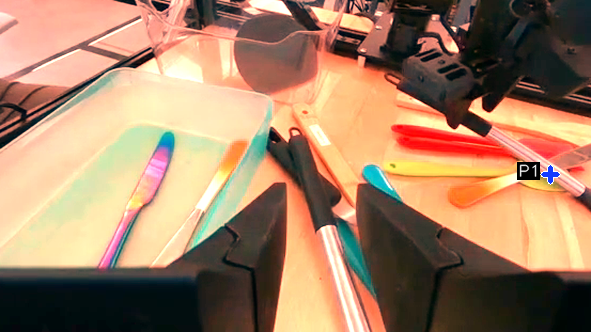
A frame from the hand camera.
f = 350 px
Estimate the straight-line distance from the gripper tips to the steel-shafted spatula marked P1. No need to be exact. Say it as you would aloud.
three hundred sixty-one millimetres

